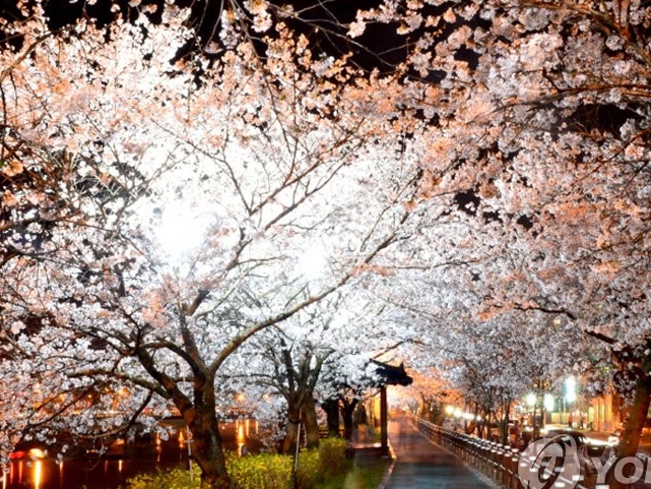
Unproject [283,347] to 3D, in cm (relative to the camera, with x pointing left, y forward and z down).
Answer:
(112, 2118, 278)

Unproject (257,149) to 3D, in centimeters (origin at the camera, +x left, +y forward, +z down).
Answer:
(121, 1412, -169)

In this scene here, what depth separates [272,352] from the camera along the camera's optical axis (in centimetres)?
2232

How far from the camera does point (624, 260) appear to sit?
1064 cm

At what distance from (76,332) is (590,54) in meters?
8.24

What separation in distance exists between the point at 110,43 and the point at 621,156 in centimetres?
908

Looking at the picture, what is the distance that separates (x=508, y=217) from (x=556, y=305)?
2742 millimetres

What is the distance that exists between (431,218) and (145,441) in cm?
4989

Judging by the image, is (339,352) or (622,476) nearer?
(622,476)

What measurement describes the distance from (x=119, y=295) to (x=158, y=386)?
2079 millimetres

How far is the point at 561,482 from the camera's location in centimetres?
1284

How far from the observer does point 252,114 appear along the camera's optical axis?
13.9 metres

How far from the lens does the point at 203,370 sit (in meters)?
11.4

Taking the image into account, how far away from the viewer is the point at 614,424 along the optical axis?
54.5 m

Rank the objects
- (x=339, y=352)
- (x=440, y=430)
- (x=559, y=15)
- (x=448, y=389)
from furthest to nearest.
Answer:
(x=448, y=389) → (x=440, y=430) → (x=339, y=352) → (x=559, y=15)

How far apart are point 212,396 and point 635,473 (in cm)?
1133

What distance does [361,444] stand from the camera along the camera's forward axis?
47.9 metres

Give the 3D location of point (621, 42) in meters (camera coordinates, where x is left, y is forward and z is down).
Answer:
(-3.39, 8.76, -2.32)

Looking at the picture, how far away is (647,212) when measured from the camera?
32.4 feet

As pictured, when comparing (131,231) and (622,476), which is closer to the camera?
(131,231)

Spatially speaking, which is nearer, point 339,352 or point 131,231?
point 131,231

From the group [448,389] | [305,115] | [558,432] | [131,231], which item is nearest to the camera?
[131,231]

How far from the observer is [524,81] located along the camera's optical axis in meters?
8.46
